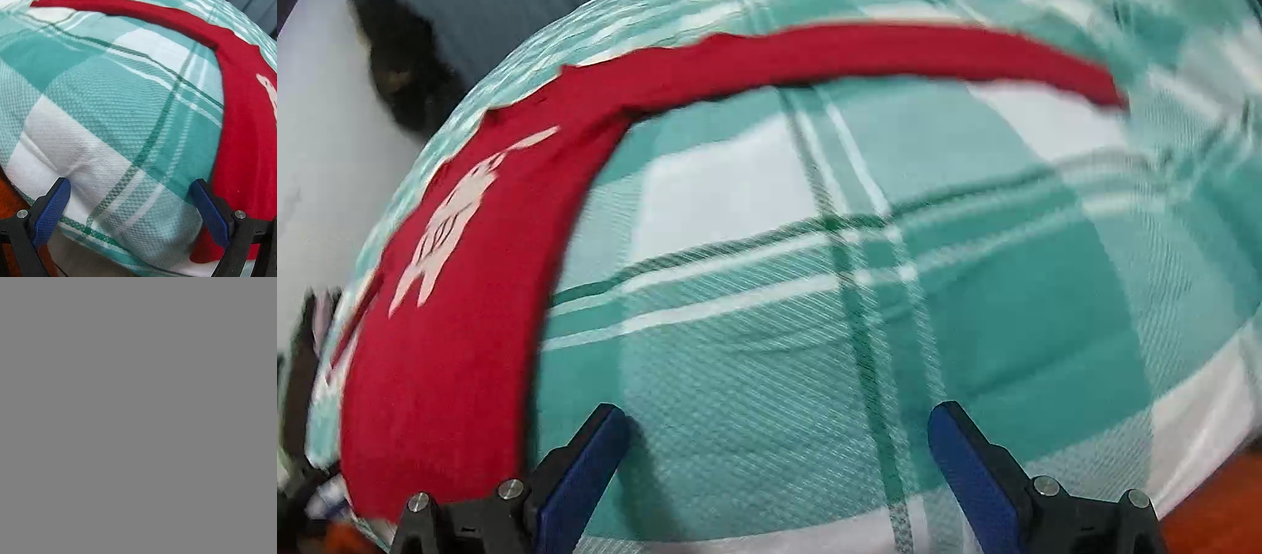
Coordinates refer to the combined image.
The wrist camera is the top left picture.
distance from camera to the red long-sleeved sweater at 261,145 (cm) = 13.9
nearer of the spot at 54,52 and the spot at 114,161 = spot at 114,161
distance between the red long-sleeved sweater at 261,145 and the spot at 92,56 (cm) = 19.5
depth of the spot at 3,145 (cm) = 8.3
